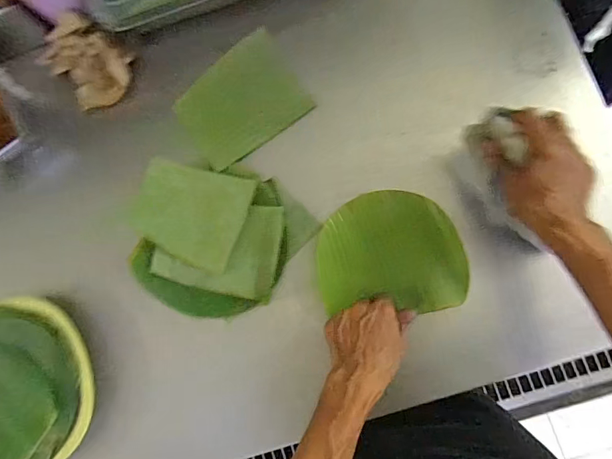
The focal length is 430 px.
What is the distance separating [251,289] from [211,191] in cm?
14.3

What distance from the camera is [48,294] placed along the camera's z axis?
62.2 centimetres

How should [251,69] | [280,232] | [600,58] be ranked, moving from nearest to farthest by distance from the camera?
[280,232] → [251,69] → [600,58]

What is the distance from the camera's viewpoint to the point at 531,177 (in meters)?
0.429

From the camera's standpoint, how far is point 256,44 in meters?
0.613

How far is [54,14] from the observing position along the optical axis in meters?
0.590

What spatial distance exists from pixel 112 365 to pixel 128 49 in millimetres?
459

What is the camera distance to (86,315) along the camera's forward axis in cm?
63.8

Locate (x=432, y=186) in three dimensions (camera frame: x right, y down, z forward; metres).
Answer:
(0.171, -0.058, 0.586)

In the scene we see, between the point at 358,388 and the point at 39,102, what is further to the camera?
the point at 39,102

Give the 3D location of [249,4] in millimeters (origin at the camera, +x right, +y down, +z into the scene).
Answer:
(-78, -314, 601)

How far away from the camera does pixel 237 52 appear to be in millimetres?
614

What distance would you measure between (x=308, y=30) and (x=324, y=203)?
244 millimetres

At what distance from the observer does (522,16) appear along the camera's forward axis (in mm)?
561

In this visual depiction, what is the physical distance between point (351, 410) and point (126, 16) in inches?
22.08

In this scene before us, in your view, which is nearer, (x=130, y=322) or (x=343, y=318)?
(x=343, y=318)

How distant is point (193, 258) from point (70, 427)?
277 mm

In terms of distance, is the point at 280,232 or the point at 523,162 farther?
the point at 280,232

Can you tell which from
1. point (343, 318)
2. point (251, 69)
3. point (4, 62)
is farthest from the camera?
point (4, 62)

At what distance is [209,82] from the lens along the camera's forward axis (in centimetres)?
61.4

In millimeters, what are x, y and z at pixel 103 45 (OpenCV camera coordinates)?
(-282, -256, 599)

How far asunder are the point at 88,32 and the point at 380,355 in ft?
1.876

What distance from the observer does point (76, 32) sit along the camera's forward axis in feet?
1.955
